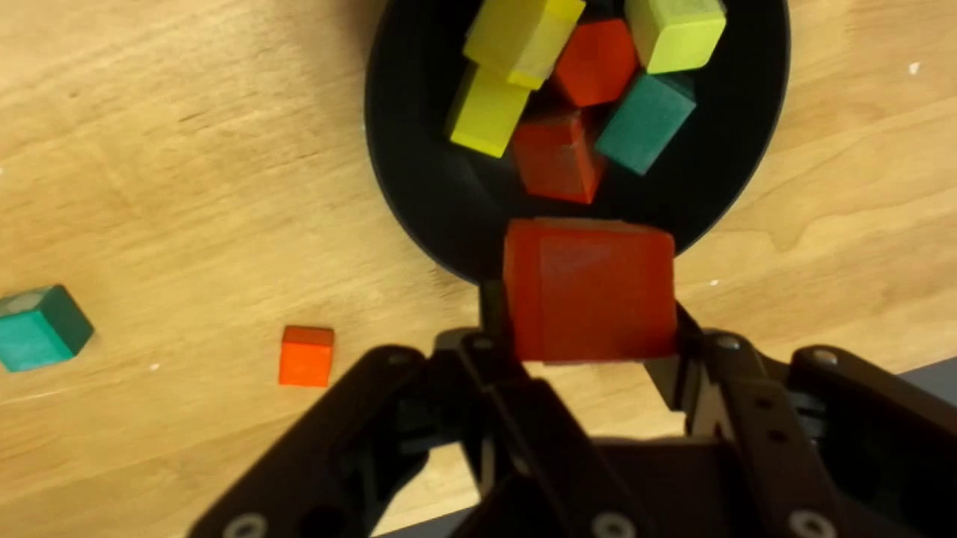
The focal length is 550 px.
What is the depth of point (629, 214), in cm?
28.1
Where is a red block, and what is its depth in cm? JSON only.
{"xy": [599, 291], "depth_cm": 14.0}
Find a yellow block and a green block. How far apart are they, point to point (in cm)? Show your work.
Yellow block: at (487, 113), depth ≈ 25.2 cm
Green block: at (646, 122), depth ≈ 24.5 cm
Difference across the image ≈ 7.1 cm
Depth difference = 25.2 − 24.5 = 0.7 cm
Straight-line distance = √(difference across the image² + depth difference²) = √(7.1² + 0.7²) = 7.1 cm
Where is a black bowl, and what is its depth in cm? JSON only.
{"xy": [419, 187], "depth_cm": 24.9}
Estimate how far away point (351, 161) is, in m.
0.28
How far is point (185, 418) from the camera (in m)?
0.35
